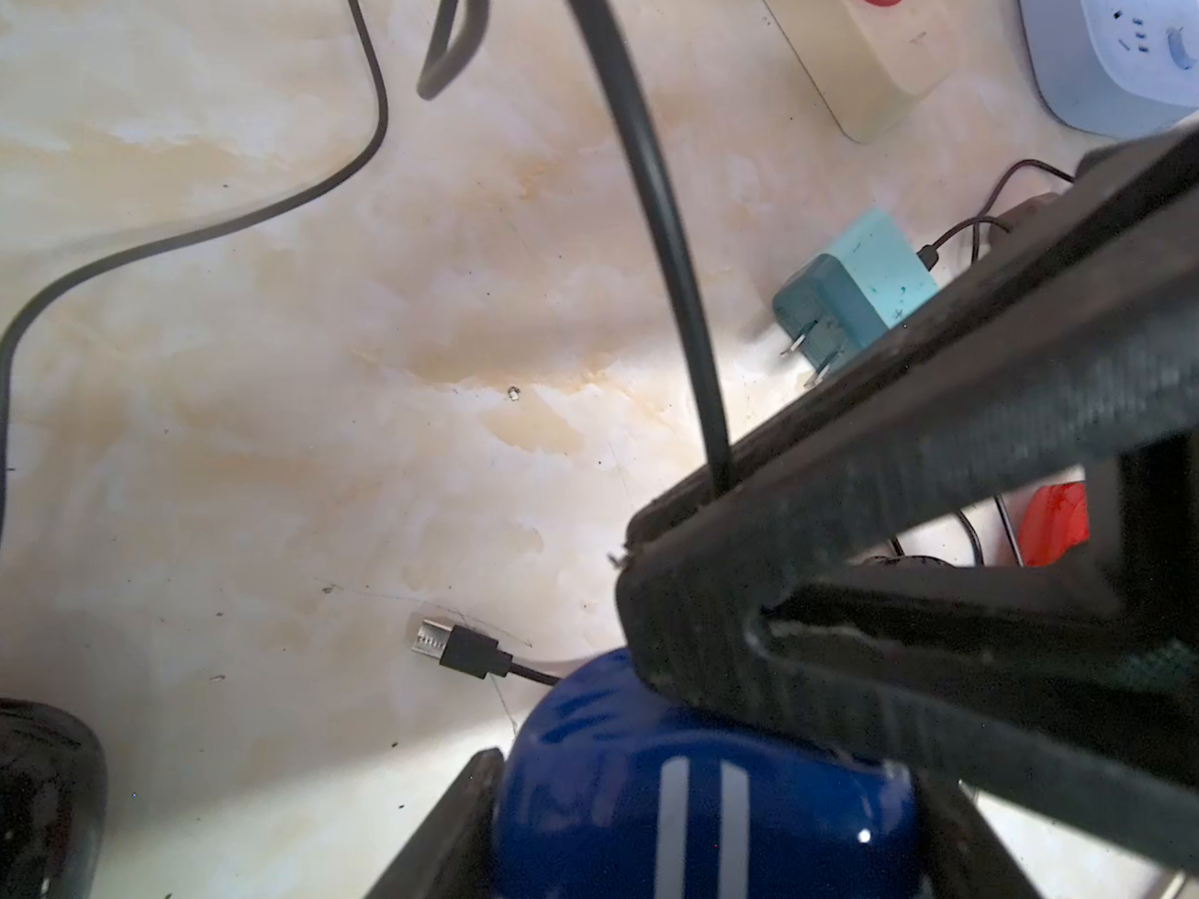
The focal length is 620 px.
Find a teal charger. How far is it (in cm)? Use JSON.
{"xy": [846, 295], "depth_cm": 19.8}
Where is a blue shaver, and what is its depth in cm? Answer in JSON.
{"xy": [697, 877], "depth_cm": 6.5}
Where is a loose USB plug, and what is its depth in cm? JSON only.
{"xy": [456, 649], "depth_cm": 15.8}
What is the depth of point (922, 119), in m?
0.259
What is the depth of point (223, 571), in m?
0.145
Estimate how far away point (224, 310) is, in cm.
15.2
